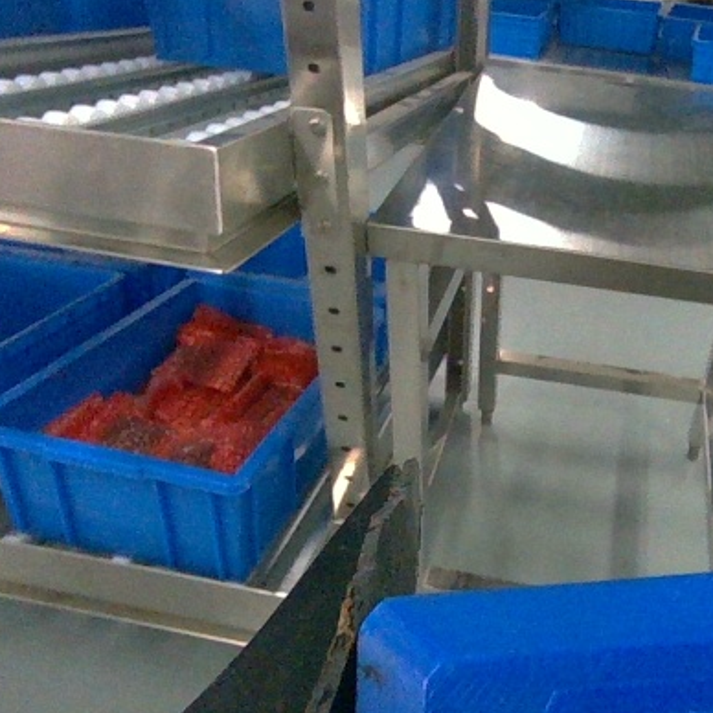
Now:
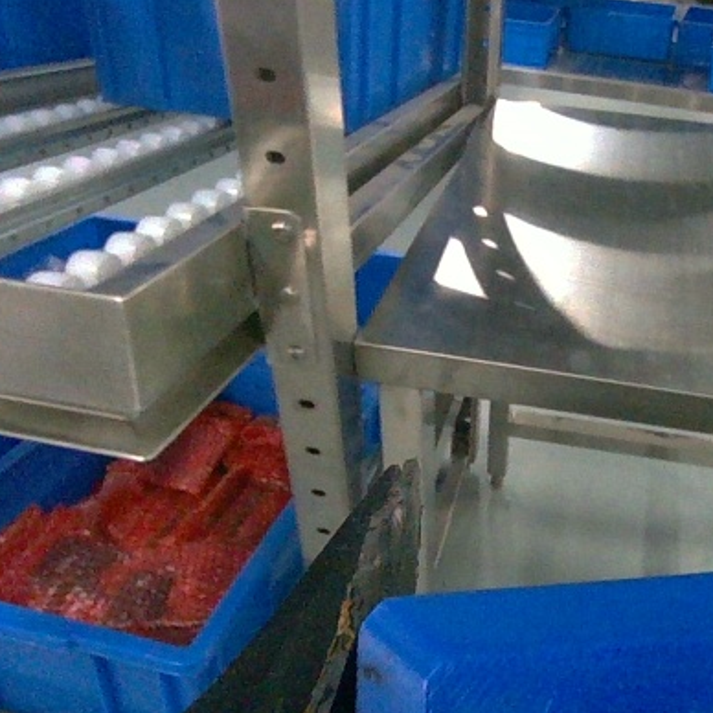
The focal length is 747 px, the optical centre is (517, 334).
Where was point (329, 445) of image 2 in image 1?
[346, 305]
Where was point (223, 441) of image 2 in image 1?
[249, 353]
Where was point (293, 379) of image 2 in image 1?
[321, 248]
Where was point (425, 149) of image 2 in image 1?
[423, 96]
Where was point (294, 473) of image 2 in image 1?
[319, 333]
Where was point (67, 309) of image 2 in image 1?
[175, 157]
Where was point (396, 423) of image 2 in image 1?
[398, 293]
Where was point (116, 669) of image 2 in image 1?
[174, 492]
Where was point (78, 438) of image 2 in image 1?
[176, 257]
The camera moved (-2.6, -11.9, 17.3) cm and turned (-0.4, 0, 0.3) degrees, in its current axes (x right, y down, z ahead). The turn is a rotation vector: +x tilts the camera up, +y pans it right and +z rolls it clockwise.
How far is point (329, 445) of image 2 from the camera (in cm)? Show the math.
Match in image 1: (346, 305)
Lens distortion: small
Without the rotation = (346, 305) rotated by (0.4, 0, -0.3) degrees = (346, 301)
Disparity in y = 301 − 445 = -144 px
Pixels from centre = 301 − 334 = -33 px
Depth = (focal length × move down − pixels from centre × move ahead) / disparity = (747 × (-11.9) − (-33) × 17.3) / (-144) = (-8889.3 − (-570.9)) / (-144) = -8318.4 / (-144) = 57.8 cm
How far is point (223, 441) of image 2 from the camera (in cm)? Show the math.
Match in image 1: (249, 353)
Lens distortion: small
Without the rotation = (249, 353) rotated by (0.4, 0, -0.3) degrees = (249, 349)
Disparity in y = 349 − 441 = -92 px
Pixels from centre = 349 − 334 = 15 px
Depth = (focal length × move down − pixels from centre × move ahead) / disparity = (747 × (-11.9) − 15 × 17.3) / (-92) = (-8889.3 − 259.5) / (-92) = -9148.8 / (-92) = 99.4 cm
